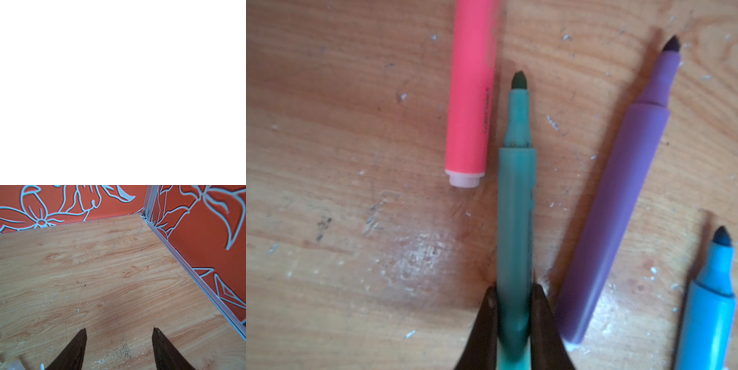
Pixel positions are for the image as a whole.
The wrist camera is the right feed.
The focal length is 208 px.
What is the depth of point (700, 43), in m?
0.09
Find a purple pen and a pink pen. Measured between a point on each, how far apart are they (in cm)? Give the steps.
Purple pen: at (622, 209), depth ≈ 8.2 cm
Pink pen: at (470, 96), depth ≈ 7.2 cm
Offset in the image plane ≈ 6.9 cm
Depth offset = 8.2 - 7.2 = 1.0 cm
Total distance = √(offset in the image plane² + depth offset²) = √(6.9² + 1.0²) = 7.0 cm
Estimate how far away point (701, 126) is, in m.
0.09
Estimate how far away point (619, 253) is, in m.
0.10
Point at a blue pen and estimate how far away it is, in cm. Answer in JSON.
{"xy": [709, 305], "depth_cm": 9.1}
